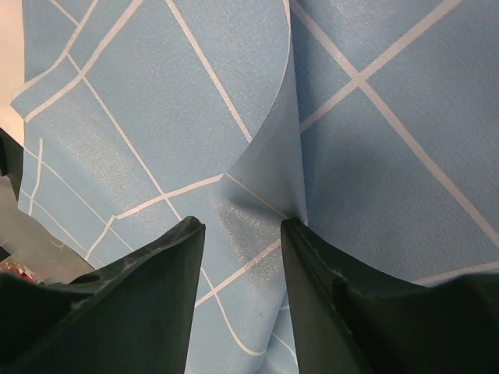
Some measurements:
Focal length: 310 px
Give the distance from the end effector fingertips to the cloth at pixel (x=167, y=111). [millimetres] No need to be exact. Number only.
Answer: 68
